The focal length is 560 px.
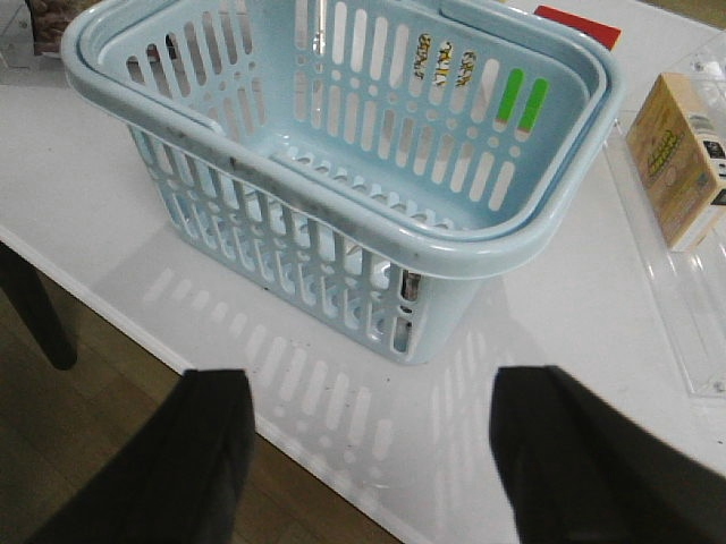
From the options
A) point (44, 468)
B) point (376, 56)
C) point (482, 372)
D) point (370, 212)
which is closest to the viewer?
point (370, 212)

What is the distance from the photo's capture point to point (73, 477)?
1.064m

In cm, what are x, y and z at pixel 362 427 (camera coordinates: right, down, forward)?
(0.2, 11.9, 39.3)

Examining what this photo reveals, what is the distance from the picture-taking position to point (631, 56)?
0.706 m

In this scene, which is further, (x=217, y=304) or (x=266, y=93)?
(x=266, y=93)

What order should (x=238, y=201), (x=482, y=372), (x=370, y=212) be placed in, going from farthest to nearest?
(x=482, y=372) > (x=238, y=201) > (x=370, y=212)

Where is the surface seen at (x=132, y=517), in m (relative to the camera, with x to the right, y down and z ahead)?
(-0.029, 0.033, 0.073)

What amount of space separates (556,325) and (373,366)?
15.5cm

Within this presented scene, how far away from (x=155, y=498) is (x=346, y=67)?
1.464 ft

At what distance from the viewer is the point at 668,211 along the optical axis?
1.665ft

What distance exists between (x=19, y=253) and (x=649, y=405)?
0.512 metres

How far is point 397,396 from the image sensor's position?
409 millimetres

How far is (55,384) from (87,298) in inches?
34.49

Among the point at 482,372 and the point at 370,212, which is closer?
the point at 370,212

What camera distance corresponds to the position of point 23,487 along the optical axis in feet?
3.434

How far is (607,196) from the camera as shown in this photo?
55.2 cm

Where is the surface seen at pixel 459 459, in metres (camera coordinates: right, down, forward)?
(0.069, 0.137, 0.384)

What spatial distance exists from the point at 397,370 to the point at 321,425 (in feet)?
0.232

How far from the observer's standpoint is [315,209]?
27.7 cm

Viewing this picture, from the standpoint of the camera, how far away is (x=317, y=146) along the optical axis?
55.3 centimetres

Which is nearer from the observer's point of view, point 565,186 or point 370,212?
point 370,212

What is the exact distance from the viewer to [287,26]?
1.565 feet

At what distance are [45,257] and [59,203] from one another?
0.061 meters
